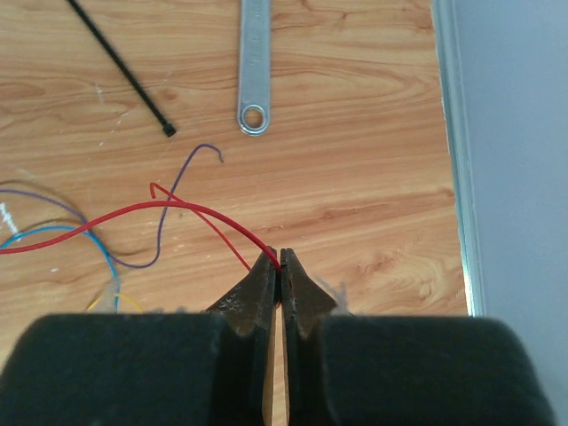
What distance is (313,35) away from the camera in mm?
296

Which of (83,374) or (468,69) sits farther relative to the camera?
(468,69)

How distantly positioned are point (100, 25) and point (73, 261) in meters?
0.166

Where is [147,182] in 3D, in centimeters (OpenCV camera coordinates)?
(-9.8, -2.1, 25.2)

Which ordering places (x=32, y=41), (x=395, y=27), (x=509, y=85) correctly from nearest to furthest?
1. (x=32, y=41)
2. (x=395, y=27)
3. (x=509, y=85)

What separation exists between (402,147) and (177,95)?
8.19 inches

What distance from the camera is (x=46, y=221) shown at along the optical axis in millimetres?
230

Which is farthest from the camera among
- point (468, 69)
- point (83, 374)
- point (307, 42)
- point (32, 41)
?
point (468, 69)

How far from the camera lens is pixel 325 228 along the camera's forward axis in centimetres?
30.3

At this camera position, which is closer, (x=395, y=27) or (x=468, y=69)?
(x=395, y=27)

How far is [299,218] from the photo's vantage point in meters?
0.294

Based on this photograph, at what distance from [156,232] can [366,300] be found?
0.635 feet

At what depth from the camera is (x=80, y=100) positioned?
0.774 ft

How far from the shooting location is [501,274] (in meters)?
0.396

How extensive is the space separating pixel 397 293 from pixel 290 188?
14.8 cm

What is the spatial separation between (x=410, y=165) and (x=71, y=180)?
287 mm

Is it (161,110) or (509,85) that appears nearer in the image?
(161,110)

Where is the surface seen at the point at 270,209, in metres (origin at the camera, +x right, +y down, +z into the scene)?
(-0.009, -0.001, 0.285)

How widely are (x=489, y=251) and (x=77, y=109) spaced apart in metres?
0.431

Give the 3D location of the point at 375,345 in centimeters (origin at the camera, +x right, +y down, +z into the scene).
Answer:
(1.0, 1.4, 3.7)

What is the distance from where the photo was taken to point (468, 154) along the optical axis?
15.23 inches

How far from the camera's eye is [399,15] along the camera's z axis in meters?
0.326

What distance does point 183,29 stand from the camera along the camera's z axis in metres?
0.258
